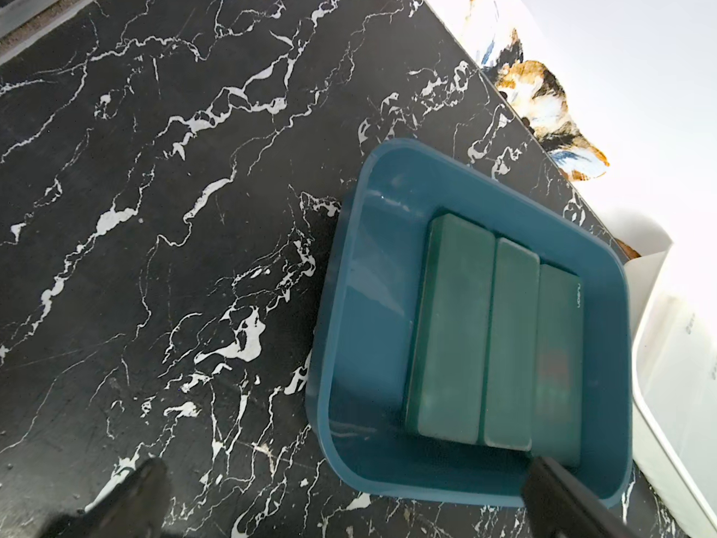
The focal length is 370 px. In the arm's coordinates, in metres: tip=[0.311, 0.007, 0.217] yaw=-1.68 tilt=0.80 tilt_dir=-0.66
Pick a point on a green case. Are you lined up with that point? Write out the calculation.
Green case: pixel (447, 374)
Where the gripper would land if it went straight down: (220, 390)
Gap right in the image: about 0.189 m
Gap up in the image: about 0.006 m
Image right, in the arm's axes = (cos(yaw), sin(yaw)) = (cos(-1.68), sin(-1.68)) = (-0.109, -0.994)
Image up, in the arm's axes = (-sin(yaw), cos(yaw)) = (0.994, -0.109)
Move = gap right * image right + gap up * image up = 0.189 * (-0.109, -0.994) + 0.006 * (0.994, -0.109) = (-0.015, -0.189) m
Goal = tip + move = (0.311, 0.007) + (-0.015, -0.189) = (0.296, -0.182) m
Length of the move = sqrt((-0.015)^2 + (-0.189)^2) = 0.190 m
Lined up (within 0.02 m)? 0.190 >= 0.02, so no
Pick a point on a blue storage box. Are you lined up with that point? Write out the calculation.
Blue storage box: pixel (414, 185)
Where the gripper would land if it went straight down: (220, 390)
Gap right in the image: about 0.156 m
Gap up in the image: about 0.166 m
Image right, in the arm's axes = (cos(yaw), sin(yaw)) = (cos(-1.68), sin(-1.68)) = (-0.109, -0.994)
Image up, in the arm's axes = (-sin(yaw), cos(yaw)) = (0.994, -0.109)
Move = gap right * image right + gap up * image up = 0.156 * (-0.109, -0.994) + 0.166 * (0.994, -0.109) = (0.148, -0.173) m
Goal = tip + move = (0.311, 0.007) + (0.148, -0.173) = (0.459, -0.166) m
Length of the move = sqrt(0.148^2 + (-0.173)^2) = 0.228 m
Lined up (within 0.02 m)? 0.228 >= 0.02, so no
